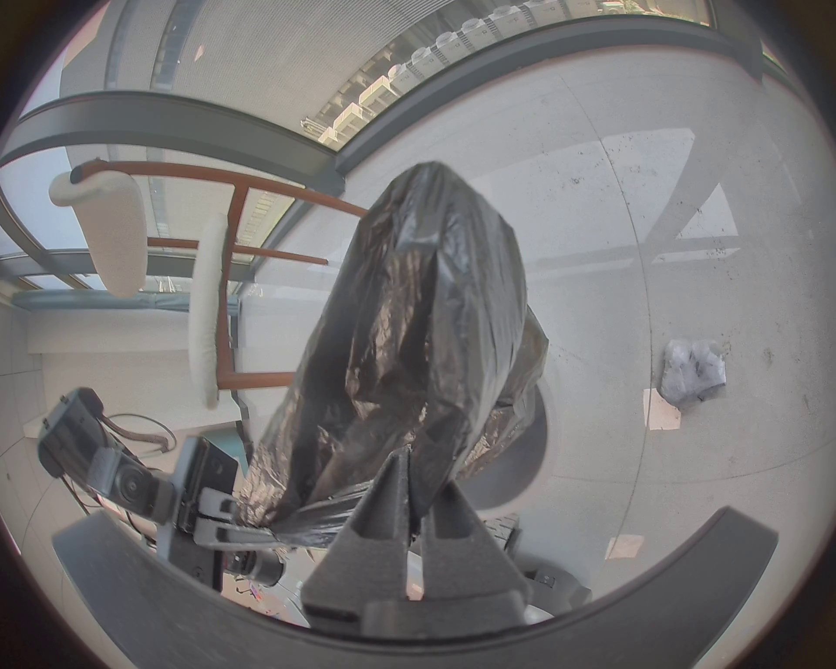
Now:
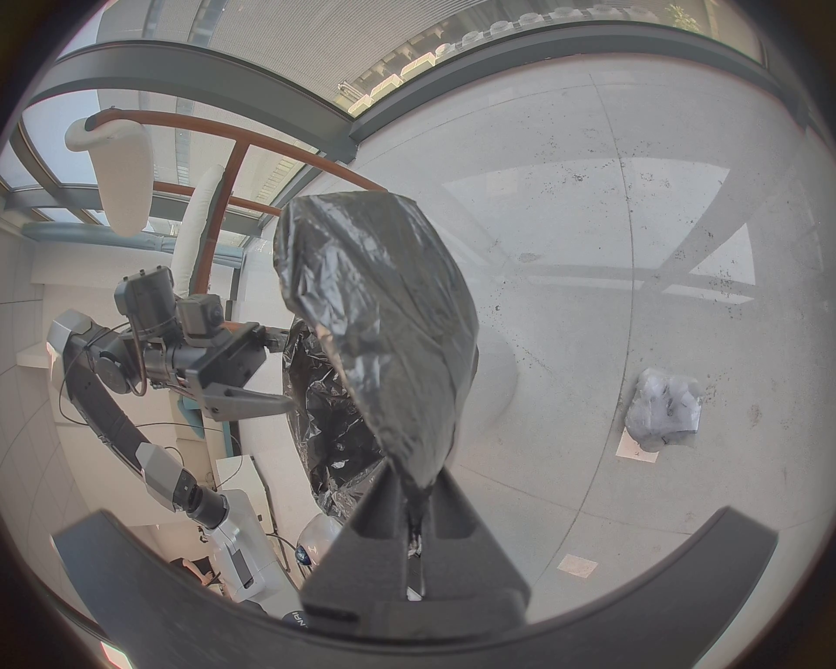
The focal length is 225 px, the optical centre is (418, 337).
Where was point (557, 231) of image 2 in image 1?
[567, 233]
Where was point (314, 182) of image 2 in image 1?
[303, 220]
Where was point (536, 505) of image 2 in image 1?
[596, 488]
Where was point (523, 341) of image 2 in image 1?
[555, 340]
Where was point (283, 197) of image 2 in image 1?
[275, 237]
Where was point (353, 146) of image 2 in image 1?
[340, 180]
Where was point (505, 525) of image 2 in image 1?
[569, 515]
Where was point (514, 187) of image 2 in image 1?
[516, 198]
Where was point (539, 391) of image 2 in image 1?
[579, 383]
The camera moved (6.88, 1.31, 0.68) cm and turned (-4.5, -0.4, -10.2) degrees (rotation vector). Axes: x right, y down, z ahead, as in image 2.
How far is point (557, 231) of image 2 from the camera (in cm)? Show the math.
In image 1: (567, 233)
Lens distortion: too large to triangulate
Depth by eye ≈ 31.1 cm
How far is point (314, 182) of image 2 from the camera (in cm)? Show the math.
In image 1: (303, 220)
Lens distortion: too large to triangulate
Depth by eye ≈ 92.4 cm
